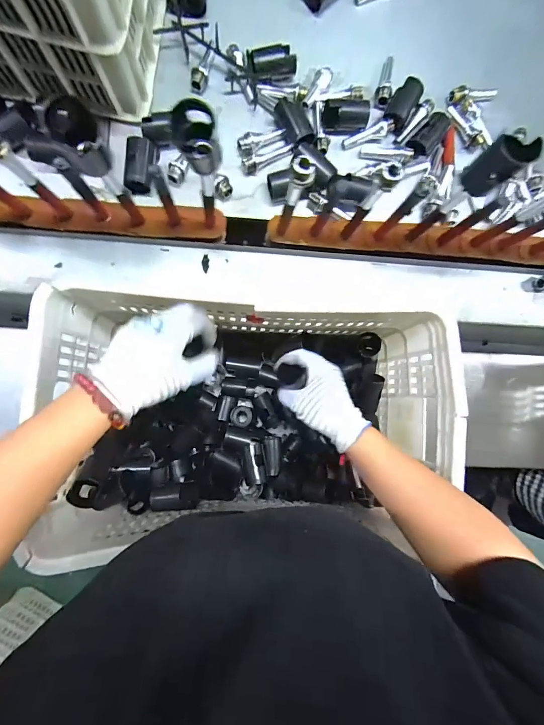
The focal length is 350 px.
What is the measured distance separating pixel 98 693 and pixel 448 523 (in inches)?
13.09

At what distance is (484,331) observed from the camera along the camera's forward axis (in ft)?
2.435

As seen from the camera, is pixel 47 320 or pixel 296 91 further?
pixel 296 91

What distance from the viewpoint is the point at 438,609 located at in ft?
0.734

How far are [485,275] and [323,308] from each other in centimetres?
27.7

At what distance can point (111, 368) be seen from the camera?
0.361 metres

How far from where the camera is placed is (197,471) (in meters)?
0.638

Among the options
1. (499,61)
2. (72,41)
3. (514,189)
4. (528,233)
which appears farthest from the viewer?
(499,61)

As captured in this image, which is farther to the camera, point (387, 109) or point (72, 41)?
point (387, 109)

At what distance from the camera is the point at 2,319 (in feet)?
2.321

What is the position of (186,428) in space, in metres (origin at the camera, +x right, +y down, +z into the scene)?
(-0.156, 0.121, 0.646)

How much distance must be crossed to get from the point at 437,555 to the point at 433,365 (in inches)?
9.70

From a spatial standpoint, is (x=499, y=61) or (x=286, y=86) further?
(x=499, y=61)

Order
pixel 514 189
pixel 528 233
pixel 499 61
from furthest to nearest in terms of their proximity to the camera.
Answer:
1. pixel 499 61
2. pixel 514 189
3. pixel 528 233

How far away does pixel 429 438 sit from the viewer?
51.8 cm

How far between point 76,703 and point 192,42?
759mm

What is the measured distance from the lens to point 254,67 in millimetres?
540

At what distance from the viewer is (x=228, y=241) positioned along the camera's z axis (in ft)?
1.964

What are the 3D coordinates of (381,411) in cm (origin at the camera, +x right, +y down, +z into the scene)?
(21.1, 9.4, 67.9)

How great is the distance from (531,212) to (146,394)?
52.0 centimetres

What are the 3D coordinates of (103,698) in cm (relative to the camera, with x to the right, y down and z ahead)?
(-9.8, 19.6, 20.6)

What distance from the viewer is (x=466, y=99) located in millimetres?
565

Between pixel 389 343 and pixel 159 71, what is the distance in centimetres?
59.5
